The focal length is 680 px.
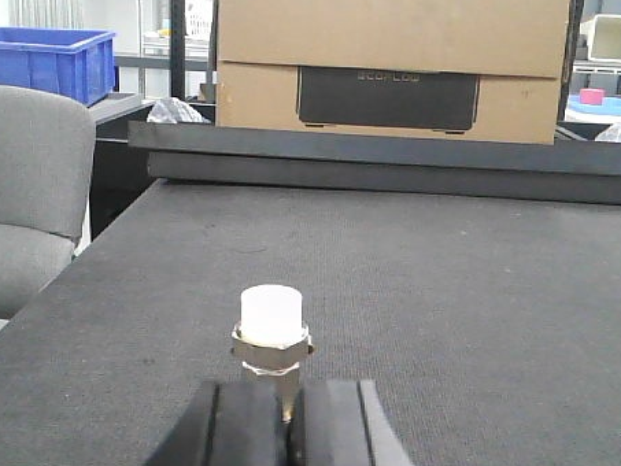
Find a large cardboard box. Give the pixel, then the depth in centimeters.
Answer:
[394, 50], 86.3 centimeters

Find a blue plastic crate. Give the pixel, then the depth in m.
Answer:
(37, 60), 1.279 m

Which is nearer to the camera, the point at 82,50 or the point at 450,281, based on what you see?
the point at 450,281

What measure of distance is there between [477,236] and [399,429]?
0.409 meters

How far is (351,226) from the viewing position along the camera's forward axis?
798 mm

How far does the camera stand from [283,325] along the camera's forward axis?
362mm

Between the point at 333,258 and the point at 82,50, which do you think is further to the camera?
the point at 82,50

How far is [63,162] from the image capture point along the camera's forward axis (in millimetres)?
1018

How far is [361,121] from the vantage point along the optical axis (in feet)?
2.912

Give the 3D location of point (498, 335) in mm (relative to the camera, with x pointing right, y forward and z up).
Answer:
(149, 548, -81)

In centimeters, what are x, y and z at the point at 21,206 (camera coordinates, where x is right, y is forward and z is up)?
(-45.7, 104.9, 4.2)

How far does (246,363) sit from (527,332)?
298 millimetres

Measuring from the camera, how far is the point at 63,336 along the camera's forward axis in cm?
50.4

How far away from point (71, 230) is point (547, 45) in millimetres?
731

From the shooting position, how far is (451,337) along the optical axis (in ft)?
1.766

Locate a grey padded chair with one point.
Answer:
(10, 196)

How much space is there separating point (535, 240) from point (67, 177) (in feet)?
2.218

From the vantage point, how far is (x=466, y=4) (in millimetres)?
853

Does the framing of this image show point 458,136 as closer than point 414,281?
No

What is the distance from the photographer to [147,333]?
0.513 metres
